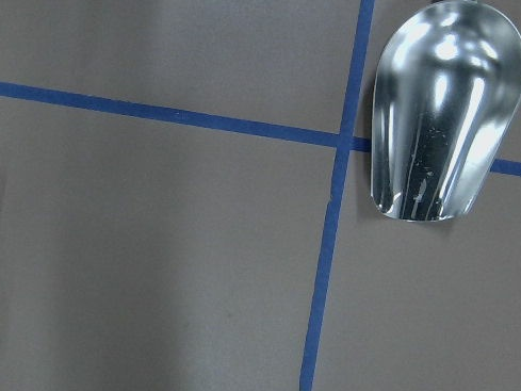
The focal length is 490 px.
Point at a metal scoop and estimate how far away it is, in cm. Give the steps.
Pixel: (452, 67)
Opposite edges: (382, 53), (514, 111)
Apparent size = √((514 - 382)² + (111 - 53)²) = 144 px
Real size ≈ 9.5 cm
Distance from the camera = focal length · real size / apparent size = 490 · 9.5 / 144 = 32.3 cm
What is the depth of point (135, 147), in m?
0.36
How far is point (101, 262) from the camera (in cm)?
36.2
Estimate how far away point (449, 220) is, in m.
0.36
